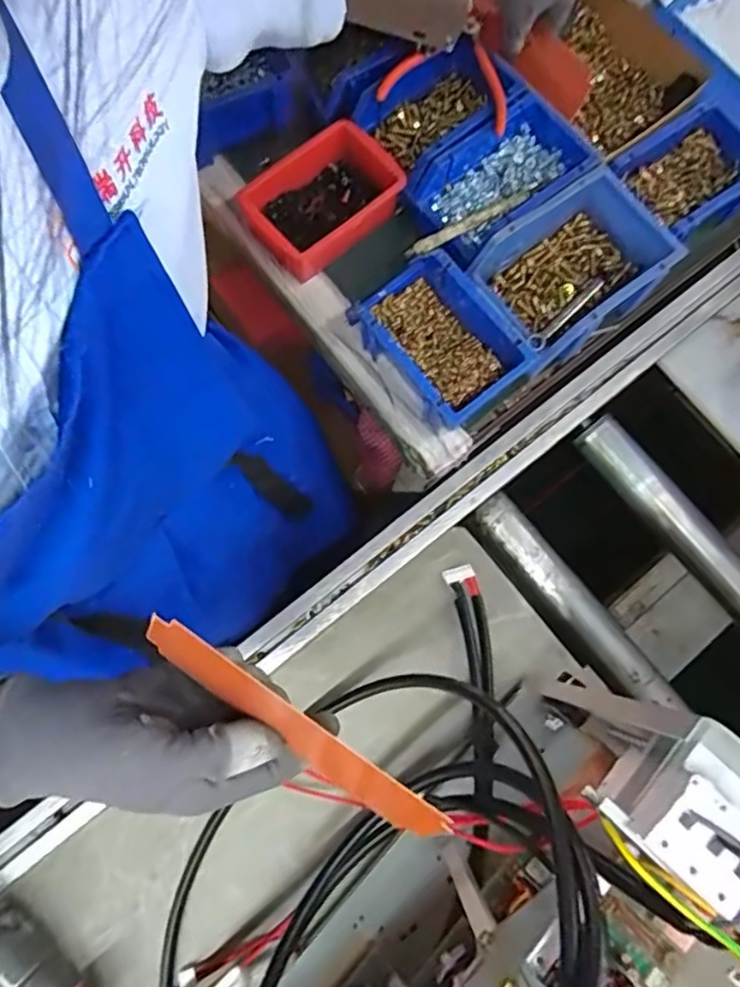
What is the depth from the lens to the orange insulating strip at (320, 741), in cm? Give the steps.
Edges: (147, 626), (437, 836)
Real span parallel to the image plane ≈ 18.2 cm
Span in pixels = √((437 - 147)² + (836 - 626)²) = 358 px
Focal length ≈ 630 px
Distance = focal length × real span / span in pixels = 630 × 18.2 / 358 = 32.0 cm
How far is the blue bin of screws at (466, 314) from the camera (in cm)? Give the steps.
Edges: (392, 278), (499, 402)
Real span parallel to the image plane ≈ 15.2 cm
Span in pixels = √((499 - 392)² + (402 - 278)²) = 164 px
Distance = focal length × real span / span in pixels = 630 × 15.2 / 164 = 58.4 cm
